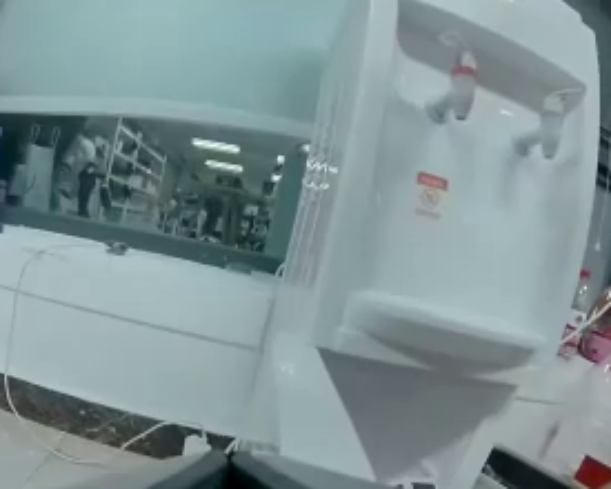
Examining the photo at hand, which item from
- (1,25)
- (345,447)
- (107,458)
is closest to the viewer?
(345,447)

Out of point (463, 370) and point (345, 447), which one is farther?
point (463, 370)

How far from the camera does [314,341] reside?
0.984ft

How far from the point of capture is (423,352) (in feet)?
0.99

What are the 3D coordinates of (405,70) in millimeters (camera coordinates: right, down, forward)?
(105, -176, 333)

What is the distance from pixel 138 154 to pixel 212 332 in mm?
636

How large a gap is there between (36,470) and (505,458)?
91.5cm

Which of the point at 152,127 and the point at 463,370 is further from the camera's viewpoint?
the point at 152,127

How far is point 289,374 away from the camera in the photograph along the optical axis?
0.738 feet

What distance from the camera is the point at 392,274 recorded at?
33.6 cm

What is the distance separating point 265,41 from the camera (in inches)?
35.96

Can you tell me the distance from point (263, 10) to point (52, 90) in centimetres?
68.6

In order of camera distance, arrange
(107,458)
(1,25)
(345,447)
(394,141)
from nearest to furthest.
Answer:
(345,447), (394,141), (107,458), (1,25)

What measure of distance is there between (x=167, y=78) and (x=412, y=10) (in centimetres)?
79.4

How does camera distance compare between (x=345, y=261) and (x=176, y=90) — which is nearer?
(x=345, y=261)

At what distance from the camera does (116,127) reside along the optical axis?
87.9cm

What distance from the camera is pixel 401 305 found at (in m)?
0.30

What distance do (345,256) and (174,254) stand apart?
0.67 metres

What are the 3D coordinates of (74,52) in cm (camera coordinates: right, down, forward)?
(-67.1, -63.3, 82.3)

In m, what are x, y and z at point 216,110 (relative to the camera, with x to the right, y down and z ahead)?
(-0.234, -0.383, 0.897)

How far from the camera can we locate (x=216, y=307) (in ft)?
1.82

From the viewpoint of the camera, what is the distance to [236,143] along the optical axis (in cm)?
93.0

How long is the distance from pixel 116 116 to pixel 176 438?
89.9 cm
